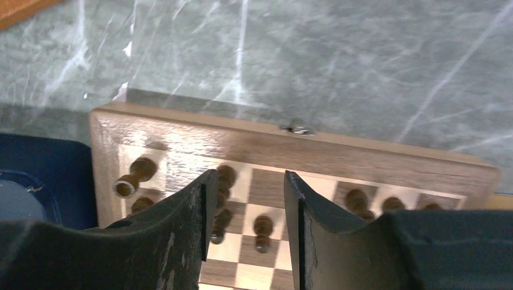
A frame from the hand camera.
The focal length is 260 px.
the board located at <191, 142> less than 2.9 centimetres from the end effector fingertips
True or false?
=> false
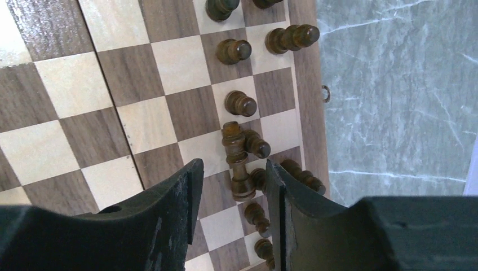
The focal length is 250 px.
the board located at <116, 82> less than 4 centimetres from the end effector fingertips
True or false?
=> false
